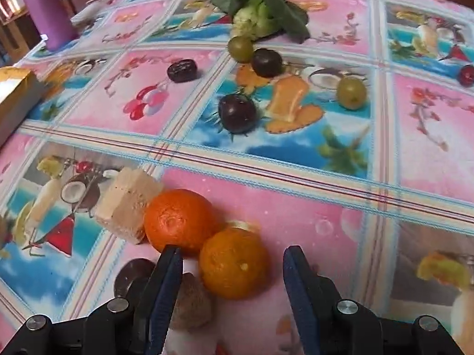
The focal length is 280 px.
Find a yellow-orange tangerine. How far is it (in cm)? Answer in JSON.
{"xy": [235, 262], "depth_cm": 11.2}
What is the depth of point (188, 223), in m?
0.125
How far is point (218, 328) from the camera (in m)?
0.121
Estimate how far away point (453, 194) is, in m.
0.136
